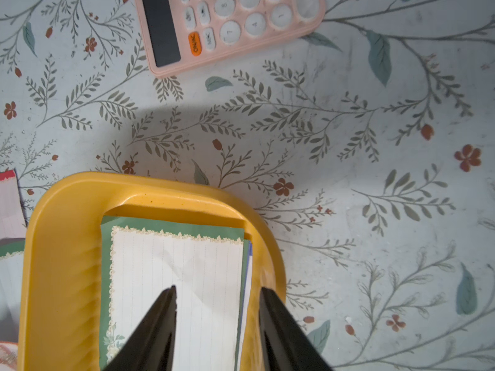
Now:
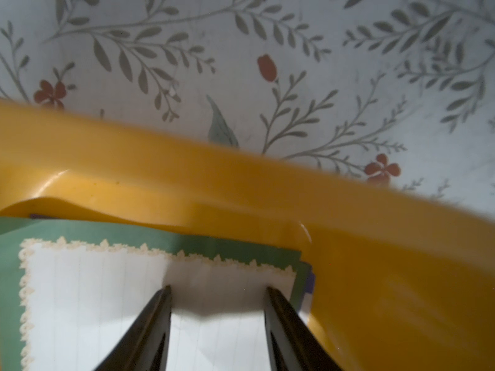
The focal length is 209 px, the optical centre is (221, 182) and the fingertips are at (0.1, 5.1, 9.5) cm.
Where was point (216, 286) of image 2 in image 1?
[199, 253]
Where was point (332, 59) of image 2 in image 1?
[247, 137]
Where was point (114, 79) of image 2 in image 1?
[153, 156]
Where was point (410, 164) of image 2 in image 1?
[298, 182]
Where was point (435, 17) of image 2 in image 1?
[293, 112]
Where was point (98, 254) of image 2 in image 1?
[141, 235]
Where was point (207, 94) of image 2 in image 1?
[191, 159]
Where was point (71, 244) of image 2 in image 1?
[130, 229]
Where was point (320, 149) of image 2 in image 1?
[248, 178]
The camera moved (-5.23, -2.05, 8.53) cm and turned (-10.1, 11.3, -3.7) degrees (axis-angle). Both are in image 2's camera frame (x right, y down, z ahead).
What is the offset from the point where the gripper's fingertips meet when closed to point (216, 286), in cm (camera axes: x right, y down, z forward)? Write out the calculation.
Match in image 1: (199, 253)
Lens distortion: small
With the camera's turn undone = (199, 253) rotated by (10.1, -11.3, 3.7) degrees = (154, 213)
Shift in y = 213 - 286 = -73 px
Pixels from centre = 213 - 182 = 31 px
Depth = (focal length × move down - pixels from centre × move ahead) / shift = (209 × (-2.05) - 31 × 8.53) / (-73) = (-428.45 - 264.43) / (-73) = -692.88 / (-73) = 9.5 cm
Right of the camera ≈ -0.2 cm
Down from the camera ≈ 4.4 cm
Offset = (right, down, depth) - fingertips = (-0.2, 4.4, 9.5) - (0.1, 5.1, 9.5) = (-0.3, -0.7, 0.0) cm
Is that point where the fingertips would close? yes
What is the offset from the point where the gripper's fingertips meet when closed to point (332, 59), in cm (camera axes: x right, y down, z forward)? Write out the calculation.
Match in image 1: (247, 137)
Lens distortion: small
With the camera's turn undone = (247, 137) rotated by (10.1, -11.3, 3.7) degrees = (210, 97)
Shift in x = 210 - 332 = -122 px
Pixels from centre = 210 - 221 = -11 px
Depth = (focal length × move right - pixels from centre × move ahead) / shift = (209 × (-5.23) - (-11) × 8.53) / (-122) = (-1093.07 - (-93.83)) / (-122) = -999.24 / (-122) = 8.2 cm
Right of the camera ≈ 4.4 cm
Down from the camera ≈ -4.5 cm
Offset = (right, down, depth) - fingertips = (4.4, -4.5, 8.2) - (0.1, 5.1, 9.5) = (4.3, -9.6, -1.3) cm
Is that point where the fingertips would close? no
